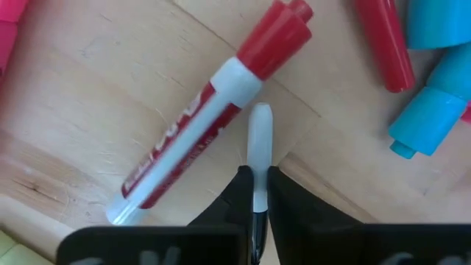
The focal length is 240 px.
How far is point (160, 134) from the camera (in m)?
0.110
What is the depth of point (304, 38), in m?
0.078
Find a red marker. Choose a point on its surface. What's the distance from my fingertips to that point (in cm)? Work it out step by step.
Where the fingertips would meet: at (259, 174), depth ≈ 10.9 cm
Red marker: at (280, 35), depth ≈ 7.6 cm
Ahead = object depth − fingertip depth = 7.6 − 10.9 = -3.3 cm
Right of the fingertips ≈ 0.4 cm
Down from the fingertips ≈ -5.0 cm
Distance = √(ahead² + right² + down²) = √((-3.3)² + 0.4² + (-5.0)²) = 6.0 cm
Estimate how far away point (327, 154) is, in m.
0.111
